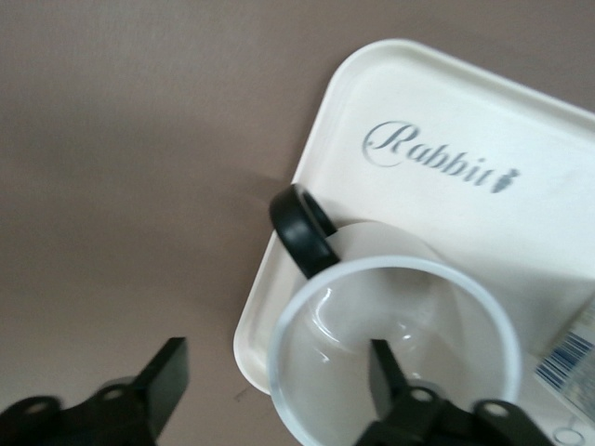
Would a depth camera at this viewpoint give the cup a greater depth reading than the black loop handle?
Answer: Yes.
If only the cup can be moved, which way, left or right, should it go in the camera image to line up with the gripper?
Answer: Left.
